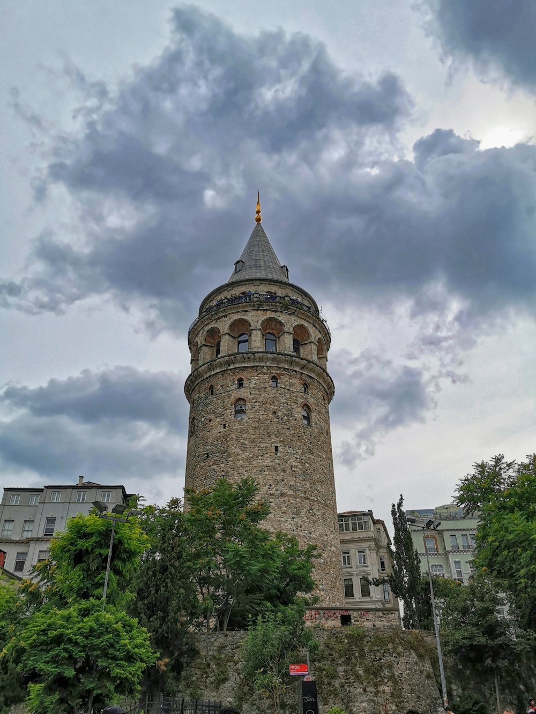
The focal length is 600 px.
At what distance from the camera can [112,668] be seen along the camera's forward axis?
14.8 m

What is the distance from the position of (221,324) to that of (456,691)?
22561 millimetres

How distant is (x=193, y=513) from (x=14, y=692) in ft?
27.9

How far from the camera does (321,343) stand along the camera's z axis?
1502 inches

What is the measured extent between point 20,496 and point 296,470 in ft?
101

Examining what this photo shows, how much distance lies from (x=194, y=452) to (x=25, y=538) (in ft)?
78.3

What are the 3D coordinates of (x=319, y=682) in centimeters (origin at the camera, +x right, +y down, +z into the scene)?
(173, 1100, 2038)

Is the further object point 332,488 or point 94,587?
point 332,488

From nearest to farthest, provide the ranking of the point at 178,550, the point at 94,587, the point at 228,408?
the point at 94,587, the point at 178,550, the point at 228,408

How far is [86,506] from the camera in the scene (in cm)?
5012

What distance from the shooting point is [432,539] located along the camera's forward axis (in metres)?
55.4

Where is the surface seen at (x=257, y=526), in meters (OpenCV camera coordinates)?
(-0.45, 7.30, 25.94)

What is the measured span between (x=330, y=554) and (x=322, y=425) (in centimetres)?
727

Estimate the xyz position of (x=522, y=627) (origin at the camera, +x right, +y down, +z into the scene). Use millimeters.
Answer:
(9753, 10380, 23141)

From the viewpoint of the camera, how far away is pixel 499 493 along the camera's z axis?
87.7 feet

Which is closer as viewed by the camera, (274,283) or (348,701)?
(348,701)

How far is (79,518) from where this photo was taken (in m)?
18.5

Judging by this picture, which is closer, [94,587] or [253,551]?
[94,587]

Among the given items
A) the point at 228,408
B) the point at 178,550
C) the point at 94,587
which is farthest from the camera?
the point at 228,408

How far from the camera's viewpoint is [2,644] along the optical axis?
68.8 ft

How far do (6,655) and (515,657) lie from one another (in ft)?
55.0

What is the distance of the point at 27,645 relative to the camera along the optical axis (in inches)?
590

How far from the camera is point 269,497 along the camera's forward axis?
29844 millimetres
